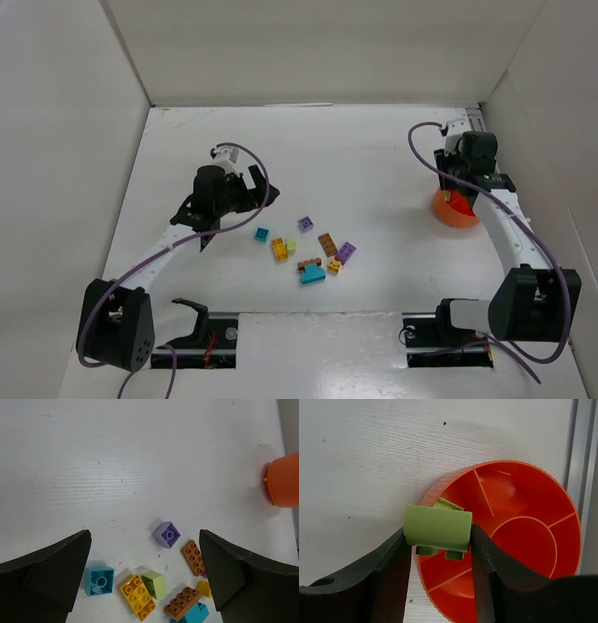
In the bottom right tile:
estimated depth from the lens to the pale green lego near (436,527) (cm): 13.1
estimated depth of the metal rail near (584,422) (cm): 34.4
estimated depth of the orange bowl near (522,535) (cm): 25.3
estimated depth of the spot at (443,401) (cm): 28.7
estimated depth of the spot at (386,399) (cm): 27.2
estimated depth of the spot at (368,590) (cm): 7.1
